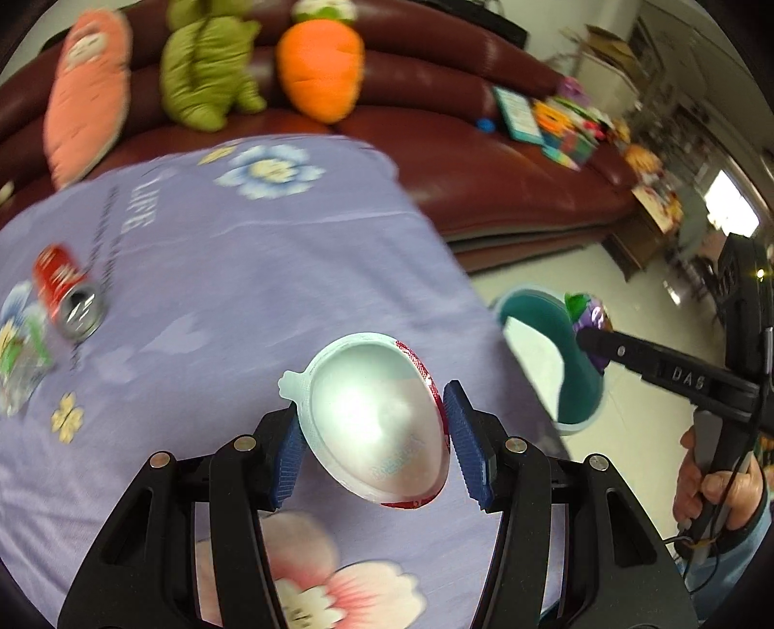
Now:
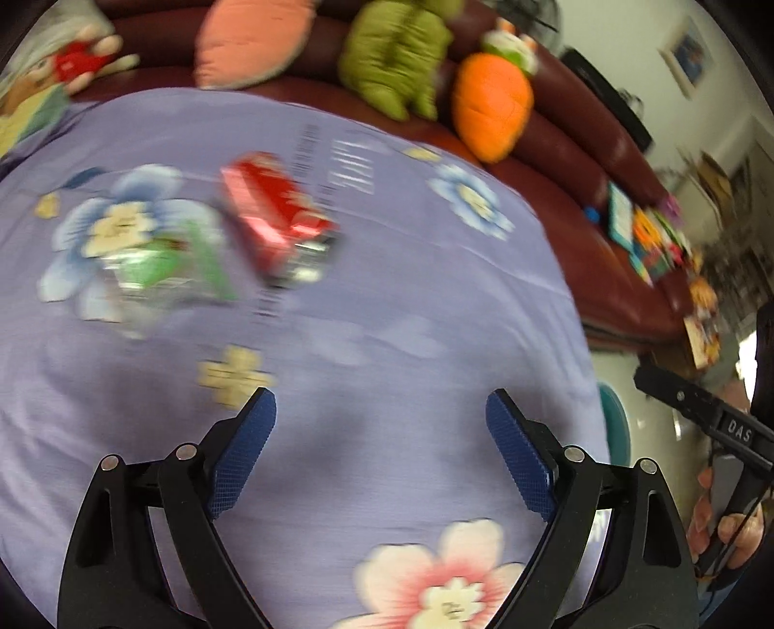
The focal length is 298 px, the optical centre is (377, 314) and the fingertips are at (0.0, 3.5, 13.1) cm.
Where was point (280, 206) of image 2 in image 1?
[50, 286]
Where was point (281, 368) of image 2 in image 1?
[85, 401]
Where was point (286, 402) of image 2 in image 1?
[91, 427]
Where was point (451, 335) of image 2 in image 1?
[221, 318]
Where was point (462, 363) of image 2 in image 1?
[231, 341]
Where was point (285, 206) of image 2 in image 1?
[52, 285]
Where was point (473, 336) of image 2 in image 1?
[247, 309]
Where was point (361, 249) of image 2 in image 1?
[140, 277]
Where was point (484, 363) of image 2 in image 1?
[257, 333]
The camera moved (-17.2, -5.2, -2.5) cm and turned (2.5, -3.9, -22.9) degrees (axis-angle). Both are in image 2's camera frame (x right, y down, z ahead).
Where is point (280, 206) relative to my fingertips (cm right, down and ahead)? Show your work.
In image 1: (50, 286)
Lens distortion: too large to triangulate
Depth by eye: about 17.5 cm
Right of the camera: about -6.2 cm
Down from the camera: about -6.9 cm
Offset = (right, down, depth) - fingertips = (-6.2, -6.9, 17.5) - (0.0, 3.5, 13.1) = (-6.2, -10.4, 4.4) cm
If I closed now, would that point be between the fingertips? no
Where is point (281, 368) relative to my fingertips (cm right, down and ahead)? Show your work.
In image 1: (85, 401)
Lens distortion: too large to triangulate
Depth by eye: about 18.2 cm
Right of the camera: about -6.1 cm
Down from the camera: about 3.5 cm
Offset = (right, down, depth) - fingertips = (-6.1, 3.5, 18.2) - (0.0, 3.5, 13.1) = (-6.1, 0.0, 5.1) cm
If I closed now, would that point be between the fingertips? no
